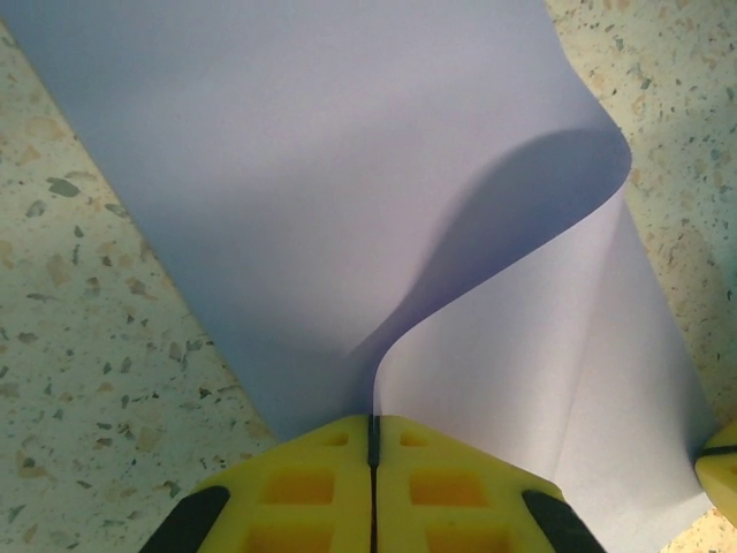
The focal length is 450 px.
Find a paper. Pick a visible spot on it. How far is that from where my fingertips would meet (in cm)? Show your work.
Where the fingertips would meet: pixel (374, 440), depth ~ 9.3 cm
Paper: pixel (351, 177), depth ~ 9.1 cm
Ahead = object depth - fingertip depth = 9.1 - 9.3 = -0.2 cm
Right of the fingertips ~ -0.5 cm
Down from the fingertips ~ -5.4 cm
Distance = sqrt(ahead**2 + right**2 + down**2) = sqrt((-0.2)**2 + (-0.5)**2 + (-5.4)**2) = 5.4 cm
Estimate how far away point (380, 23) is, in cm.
9.1
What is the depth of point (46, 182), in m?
0.079
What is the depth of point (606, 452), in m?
0.113
